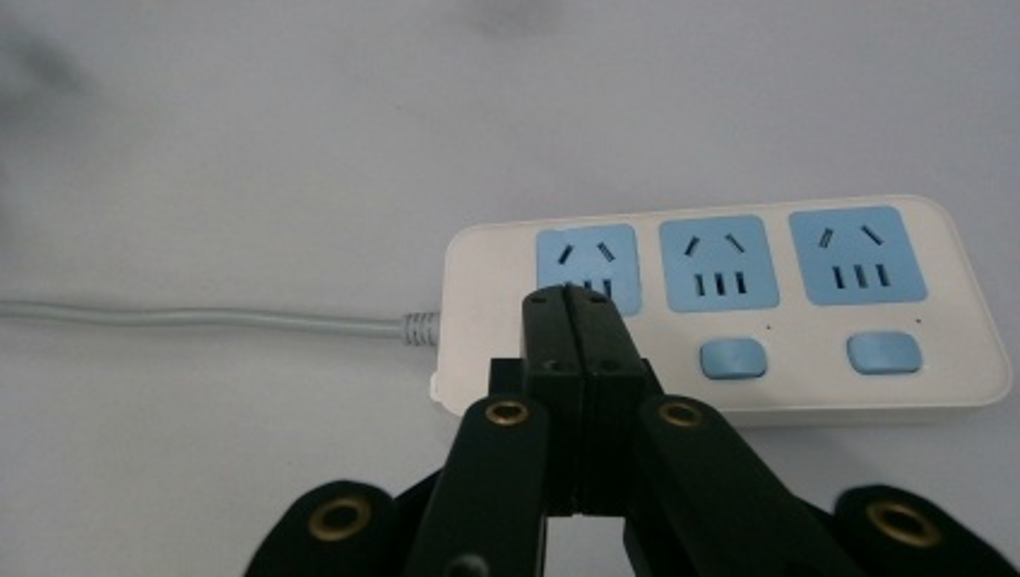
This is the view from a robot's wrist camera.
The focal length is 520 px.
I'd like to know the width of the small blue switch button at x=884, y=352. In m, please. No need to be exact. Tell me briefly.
About 0.01 m, judging by the image.
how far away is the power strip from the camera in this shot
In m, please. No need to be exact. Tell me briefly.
Roughly 0.16 m.
